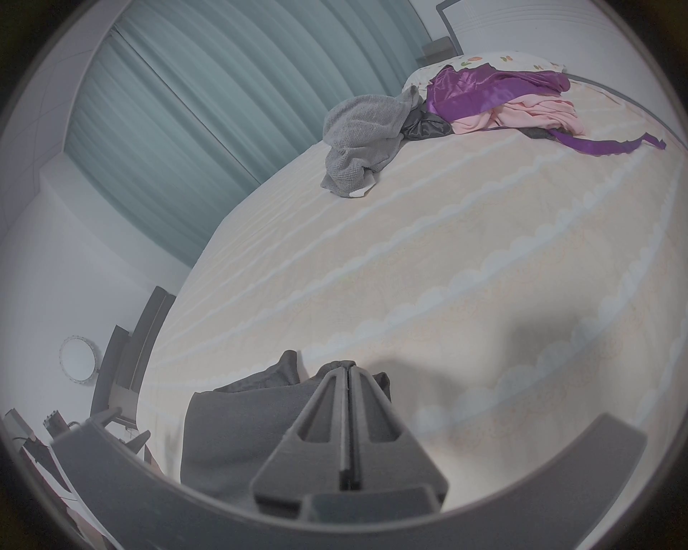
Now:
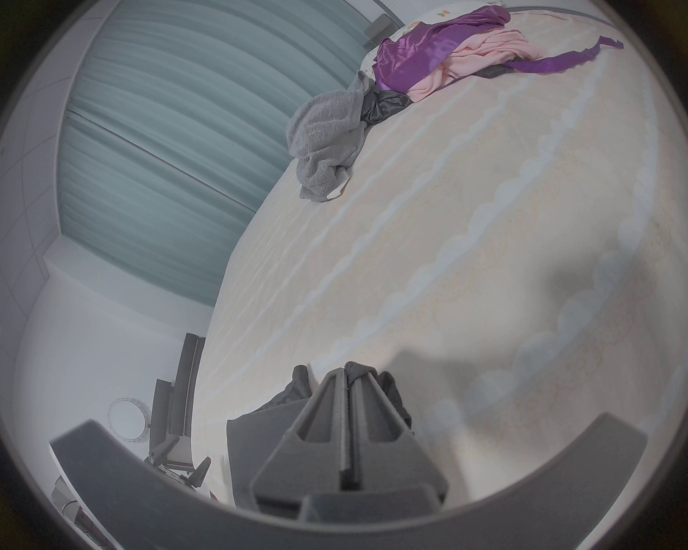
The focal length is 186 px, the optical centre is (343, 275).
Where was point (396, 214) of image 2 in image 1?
[419, 233]
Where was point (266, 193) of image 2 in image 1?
[276, 169]
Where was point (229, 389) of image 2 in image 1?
[196, 356]
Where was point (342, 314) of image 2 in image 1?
[345, 310]
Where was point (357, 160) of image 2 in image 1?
[386, 168]
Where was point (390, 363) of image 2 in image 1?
[386, 365]
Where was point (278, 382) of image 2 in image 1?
[259, 361]
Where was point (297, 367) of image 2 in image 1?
[286, 352]
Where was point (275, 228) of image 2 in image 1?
[281, 207]
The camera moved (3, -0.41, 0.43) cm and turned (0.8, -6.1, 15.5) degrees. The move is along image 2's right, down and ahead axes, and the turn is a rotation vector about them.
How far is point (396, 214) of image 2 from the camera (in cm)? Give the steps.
Match in image 1: (419, 233)
Lens distortion: small
Corrected for the turn = (419, 233) rotated by (-0.8, 6.1, -15.5) degrees = (428, 211)
Shift in x = 428 - 396 = 32 px
Pixels from centre = 428 - 343 = 85 px
Depth = (focal length * move right - pixels from centre * move ahead) / shift = (186 * 3 - 85 * 0.43) / 32 = (558 - 36.55) / 32 = 521.45 / 32 = 16.3 cm
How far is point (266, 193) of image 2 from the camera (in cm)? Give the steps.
Match in image 1: (276, 169)
Lens distortion: too large to triangulate
Depth by eye ~ 139.1 cm
